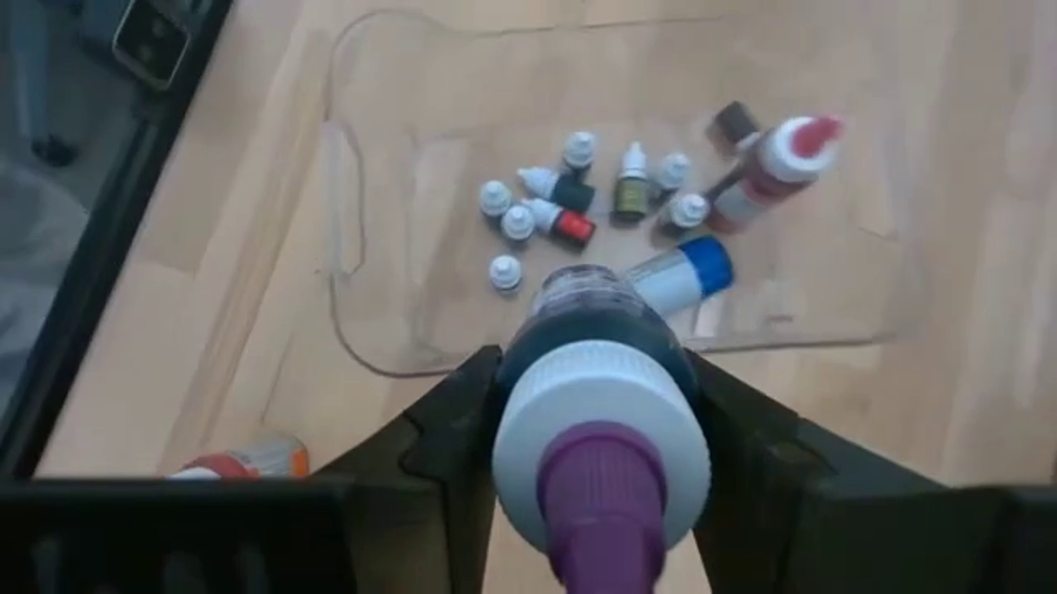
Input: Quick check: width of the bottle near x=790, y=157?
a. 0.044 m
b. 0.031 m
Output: b
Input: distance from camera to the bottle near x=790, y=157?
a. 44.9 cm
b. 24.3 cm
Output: b
